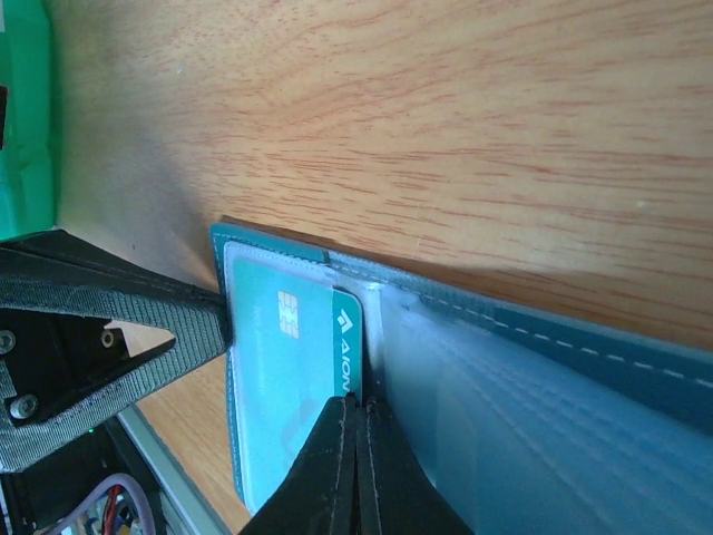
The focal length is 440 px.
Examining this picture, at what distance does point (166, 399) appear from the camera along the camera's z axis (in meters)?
0.237

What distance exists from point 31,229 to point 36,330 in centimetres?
27.8

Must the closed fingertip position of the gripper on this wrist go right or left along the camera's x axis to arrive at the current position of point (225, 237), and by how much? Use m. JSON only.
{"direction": "left", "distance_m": 0.039}

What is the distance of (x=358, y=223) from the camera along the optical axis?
9.0cm

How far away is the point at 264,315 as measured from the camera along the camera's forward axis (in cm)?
12.4

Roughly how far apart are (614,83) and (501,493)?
0.067 metres

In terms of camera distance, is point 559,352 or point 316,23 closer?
point 559,352

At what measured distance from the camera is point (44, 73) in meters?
0.257

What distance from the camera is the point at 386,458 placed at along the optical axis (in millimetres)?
65

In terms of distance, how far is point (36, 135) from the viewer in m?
0.286

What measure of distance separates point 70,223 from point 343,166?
327 mm

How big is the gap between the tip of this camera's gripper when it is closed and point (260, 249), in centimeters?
5.1

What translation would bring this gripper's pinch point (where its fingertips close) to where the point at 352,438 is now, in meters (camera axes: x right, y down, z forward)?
(-0.001, -0.004, -0.020)

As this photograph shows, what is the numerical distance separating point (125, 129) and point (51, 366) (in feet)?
0.345

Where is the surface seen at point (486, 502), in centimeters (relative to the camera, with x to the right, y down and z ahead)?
(2.5, 4.4, 8.0)

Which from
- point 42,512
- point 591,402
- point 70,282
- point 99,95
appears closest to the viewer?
point 591,402

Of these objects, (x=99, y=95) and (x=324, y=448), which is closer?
(x=324, y=448)

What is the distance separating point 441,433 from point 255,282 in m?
0.065

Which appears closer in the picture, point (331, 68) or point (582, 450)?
point (582, 450)

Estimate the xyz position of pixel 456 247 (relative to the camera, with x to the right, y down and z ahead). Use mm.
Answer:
(17, -3, 73)

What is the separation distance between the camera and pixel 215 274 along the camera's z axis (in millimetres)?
150

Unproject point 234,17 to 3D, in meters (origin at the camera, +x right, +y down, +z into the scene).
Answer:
(-0.029, -0.061, 0.108)

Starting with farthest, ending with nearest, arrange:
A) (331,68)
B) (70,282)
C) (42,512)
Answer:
(42,512) → (70,282) → (331,68)

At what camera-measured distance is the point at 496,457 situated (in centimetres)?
7.6

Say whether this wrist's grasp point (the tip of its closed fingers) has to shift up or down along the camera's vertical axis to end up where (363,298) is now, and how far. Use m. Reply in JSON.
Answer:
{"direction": "up", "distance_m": 0.027}

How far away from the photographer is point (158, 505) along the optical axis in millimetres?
302
